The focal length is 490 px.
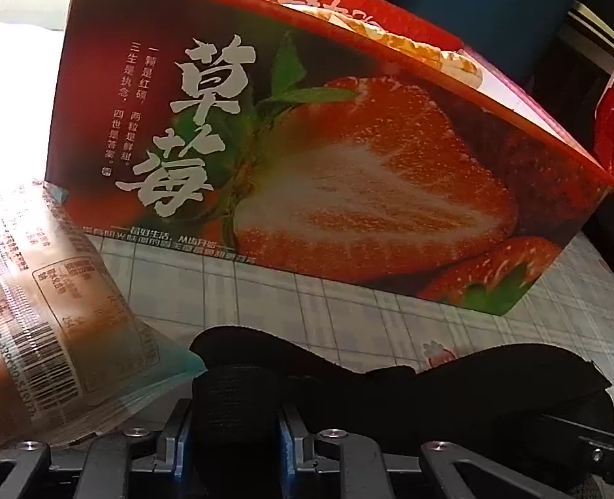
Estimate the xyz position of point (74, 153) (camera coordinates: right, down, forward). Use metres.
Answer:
(-0.096, -0.042, 0.187)

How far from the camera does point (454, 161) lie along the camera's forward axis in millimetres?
227

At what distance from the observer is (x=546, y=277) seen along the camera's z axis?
0.42 meters

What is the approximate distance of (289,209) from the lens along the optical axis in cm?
23.1

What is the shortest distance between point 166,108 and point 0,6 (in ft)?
6.26

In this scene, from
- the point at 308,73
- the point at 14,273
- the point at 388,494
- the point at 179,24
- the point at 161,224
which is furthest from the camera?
the point at 161,224

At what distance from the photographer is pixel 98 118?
0.18m

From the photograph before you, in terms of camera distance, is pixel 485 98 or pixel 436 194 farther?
pixel 436 194

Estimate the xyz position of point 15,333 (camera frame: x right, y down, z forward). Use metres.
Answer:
(-0.082, 0.023, 0.119)

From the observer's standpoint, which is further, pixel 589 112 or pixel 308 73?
pixel 589 112

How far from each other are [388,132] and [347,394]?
0.11m

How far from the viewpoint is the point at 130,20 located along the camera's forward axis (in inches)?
6.13

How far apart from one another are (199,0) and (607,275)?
1.853 ft

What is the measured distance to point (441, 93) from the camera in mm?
201

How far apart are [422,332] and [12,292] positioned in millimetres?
219

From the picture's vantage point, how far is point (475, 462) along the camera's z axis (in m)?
0.09

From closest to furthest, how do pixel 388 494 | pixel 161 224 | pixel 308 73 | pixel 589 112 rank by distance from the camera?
pixel 388 494
pixel 308 73
pixel 161 224
pixel 589 112

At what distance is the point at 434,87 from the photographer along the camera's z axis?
198 millimetres

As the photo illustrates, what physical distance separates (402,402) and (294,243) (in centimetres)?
10.3

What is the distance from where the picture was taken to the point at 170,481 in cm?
8.5

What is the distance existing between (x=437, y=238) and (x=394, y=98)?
0.299 ft

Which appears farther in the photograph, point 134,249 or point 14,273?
point 134,249

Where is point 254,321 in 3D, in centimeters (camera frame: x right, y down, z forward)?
(-2.4, 3.4, 22.6)
